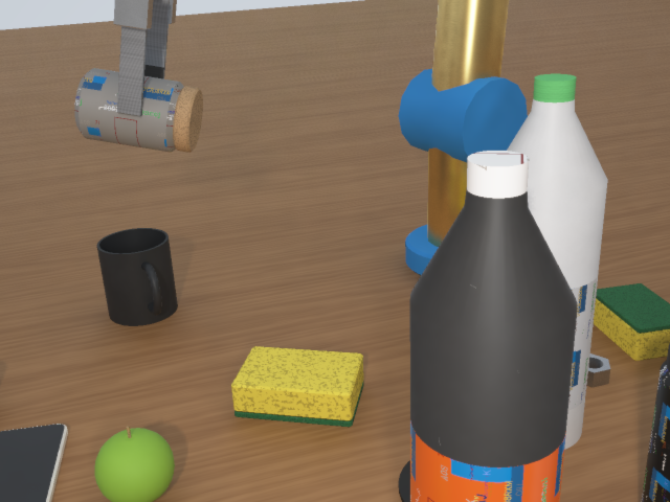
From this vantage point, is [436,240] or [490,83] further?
[436,240]

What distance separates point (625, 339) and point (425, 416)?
45.3 cm

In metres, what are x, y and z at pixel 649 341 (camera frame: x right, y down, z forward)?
(0.318, 0.091, 0.773)

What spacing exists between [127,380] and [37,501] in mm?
193

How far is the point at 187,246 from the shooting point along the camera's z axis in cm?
112.2

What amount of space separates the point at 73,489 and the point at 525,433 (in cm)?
40.8

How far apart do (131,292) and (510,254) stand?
1.966ft

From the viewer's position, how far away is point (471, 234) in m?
0.381

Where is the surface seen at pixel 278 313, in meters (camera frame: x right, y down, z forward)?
(-0.068, 0.075, 0.911)

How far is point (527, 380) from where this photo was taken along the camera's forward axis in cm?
38.2

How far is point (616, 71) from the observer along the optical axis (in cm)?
225.2

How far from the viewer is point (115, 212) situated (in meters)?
1.276

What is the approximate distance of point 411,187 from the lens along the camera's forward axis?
4.372ft

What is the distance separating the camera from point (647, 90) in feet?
6.525

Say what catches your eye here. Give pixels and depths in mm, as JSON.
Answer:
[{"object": "mug", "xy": [137, 276], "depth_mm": 871}, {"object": "sponge", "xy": [639, 320], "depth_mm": 781}, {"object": "jar", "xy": [157, 121], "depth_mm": 683}]

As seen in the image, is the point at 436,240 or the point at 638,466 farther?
the point at 436,240

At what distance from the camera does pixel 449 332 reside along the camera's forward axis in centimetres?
38.1

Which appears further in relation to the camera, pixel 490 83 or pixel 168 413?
pixel 490 83
